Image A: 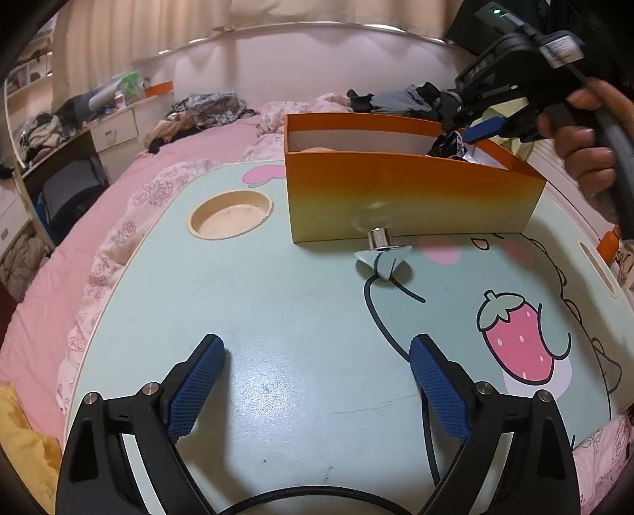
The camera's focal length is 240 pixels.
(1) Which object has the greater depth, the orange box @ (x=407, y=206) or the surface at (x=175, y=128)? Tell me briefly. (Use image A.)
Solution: It would be the surface at (x=175, y=128).
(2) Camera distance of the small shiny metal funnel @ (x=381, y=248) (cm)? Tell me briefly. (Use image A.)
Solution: 13.9 centimetres or so.
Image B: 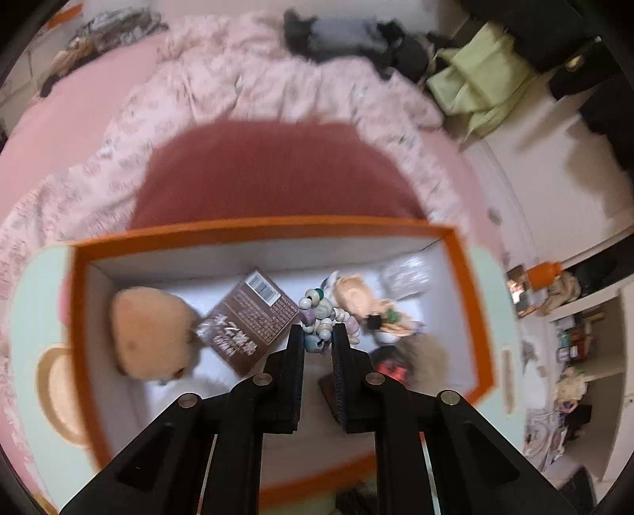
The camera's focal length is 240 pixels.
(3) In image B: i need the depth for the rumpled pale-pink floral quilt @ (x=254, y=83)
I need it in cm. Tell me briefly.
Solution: It's about 34.8 centimetres away.
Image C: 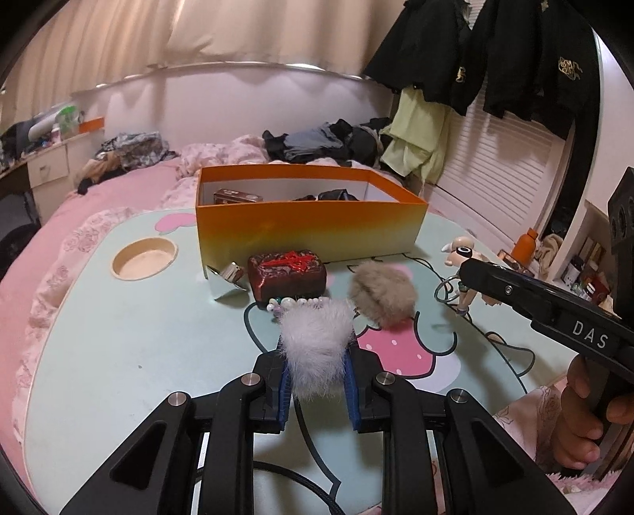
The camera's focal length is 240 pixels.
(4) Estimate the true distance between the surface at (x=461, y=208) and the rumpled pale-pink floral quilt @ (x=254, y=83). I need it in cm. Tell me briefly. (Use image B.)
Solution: Straight line: 52.4 centimetres.
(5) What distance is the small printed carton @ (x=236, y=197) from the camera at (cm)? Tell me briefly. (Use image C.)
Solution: Somewhere near 24.2 centimetres.
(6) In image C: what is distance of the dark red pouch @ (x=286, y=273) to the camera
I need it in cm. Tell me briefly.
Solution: About 17.7 centimetres.
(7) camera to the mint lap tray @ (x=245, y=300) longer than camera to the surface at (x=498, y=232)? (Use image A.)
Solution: No
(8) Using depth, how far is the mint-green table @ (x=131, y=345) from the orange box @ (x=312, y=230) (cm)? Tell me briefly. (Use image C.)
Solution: Close to 17.0 centimetres.
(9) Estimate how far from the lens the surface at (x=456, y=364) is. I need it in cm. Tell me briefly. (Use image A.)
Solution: About 7.7 centimetres.
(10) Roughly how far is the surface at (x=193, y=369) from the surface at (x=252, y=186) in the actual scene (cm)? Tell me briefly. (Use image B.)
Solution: About 13.2 centimetres apart.
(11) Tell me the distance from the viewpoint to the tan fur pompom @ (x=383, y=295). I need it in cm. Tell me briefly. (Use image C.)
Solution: About 17.2 centimetres from the camera.
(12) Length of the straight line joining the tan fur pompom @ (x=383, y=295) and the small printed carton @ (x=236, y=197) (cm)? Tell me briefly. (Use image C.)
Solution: roughly 17.8 centimetres
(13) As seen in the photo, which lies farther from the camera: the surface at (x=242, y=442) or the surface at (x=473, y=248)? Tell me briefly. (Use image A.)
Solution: The surface at (x=473, y=248), it's more distant.
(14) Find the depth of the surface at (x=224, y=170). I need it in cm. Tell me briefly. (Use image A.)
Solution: 27.2 centimetres.
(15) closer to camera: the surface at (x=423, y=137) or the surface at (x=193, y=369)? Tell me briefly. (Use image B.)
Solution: The surface at (x=193, y=369) is the nearer one.
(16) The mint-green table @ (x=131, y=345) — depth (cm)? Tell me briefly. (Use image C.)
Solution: 12.8 centimetres, roughly.
